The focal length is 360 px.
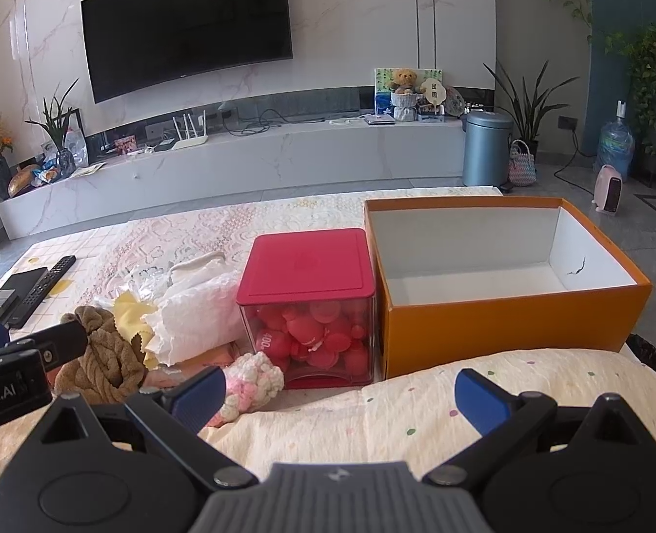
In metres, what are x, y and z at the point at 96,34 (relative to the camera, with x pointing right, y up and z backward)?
(-1.334, 1.341, -1.452)

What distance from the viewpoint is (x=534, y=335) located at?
29.1 cm

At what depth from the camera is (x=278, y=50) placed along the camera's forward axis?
165.8 centimetres

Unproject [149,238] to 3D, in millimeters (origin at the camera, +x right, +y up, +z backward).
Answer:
(-363, 60, -678)

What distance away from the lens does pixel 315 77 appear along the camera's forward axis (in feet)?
6.016

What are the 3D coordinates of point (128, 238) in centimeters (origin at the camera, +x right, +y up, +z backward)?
(-42.1, 6.2, -68.7)

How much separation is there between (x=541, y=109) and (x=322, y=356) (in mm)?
2111

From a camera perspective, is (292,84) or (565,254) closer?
(565,254)

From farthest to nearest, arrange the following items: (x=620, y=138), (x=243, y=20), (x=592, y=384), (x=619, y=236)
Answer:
(x=620, y=138)
(x=243, y=20)
(x=619, y=236)
(x=592, y=384)

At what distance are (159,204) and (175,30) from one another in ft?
3.261

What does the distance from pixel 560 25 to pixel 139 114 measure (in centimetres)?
266.1

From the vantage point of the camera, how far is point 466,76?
1.827m

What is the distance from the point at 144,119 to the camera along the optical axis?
187.7 cm

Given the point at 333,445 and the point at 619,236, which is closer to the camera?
the point at 333,445

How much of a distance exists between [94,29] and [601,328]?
2.447 meters

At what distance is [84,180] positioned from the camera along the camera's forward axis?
5.913 feet

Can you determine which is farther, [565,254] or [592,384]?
[565,254]

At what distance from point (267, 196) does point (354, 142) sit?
1.742ft

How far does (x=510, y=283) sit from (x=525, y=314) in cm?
20.2

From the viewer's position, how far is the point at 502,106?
6.300ft

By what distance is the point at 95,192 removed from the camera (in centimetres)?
184.9

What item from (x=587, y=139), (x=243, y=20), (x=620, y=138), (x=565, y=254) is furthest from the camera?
(x=587, y=139)

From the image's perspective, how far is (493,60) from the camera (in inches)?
69.27
